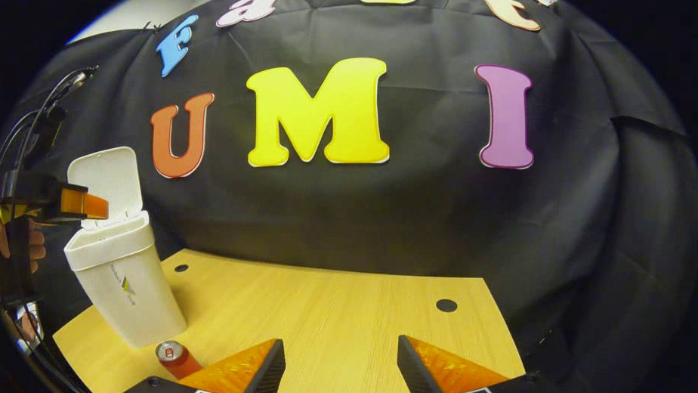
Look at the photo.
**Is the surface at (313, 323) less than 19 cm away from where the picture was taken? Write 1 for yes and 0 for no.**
0

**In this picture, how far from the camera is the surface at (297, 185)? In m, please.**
About 0.614 m.

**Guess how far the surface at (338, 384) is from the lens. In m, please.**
Somewhere near 0.277 m.

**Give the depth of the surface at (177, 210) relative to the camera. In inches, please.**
About 28.5 in from the camera.

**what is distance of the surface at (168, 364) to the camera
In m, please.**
Its depth is about 0.188 m.

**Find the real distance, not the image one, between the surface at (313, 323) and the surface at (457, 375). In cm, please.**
Close to 44.0 cm.

